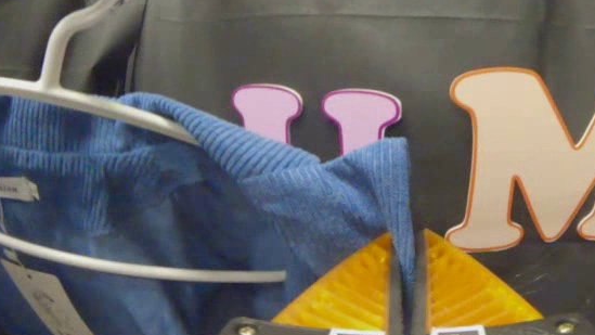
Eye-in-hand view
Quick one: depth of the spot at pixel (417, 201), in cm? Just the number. 49.8
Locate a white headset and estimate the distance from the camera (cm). no white headset visible
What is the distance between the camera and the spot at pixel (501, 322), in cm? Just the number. 7.6
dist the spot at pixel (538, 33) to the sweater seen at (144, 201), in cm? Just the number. 51.5
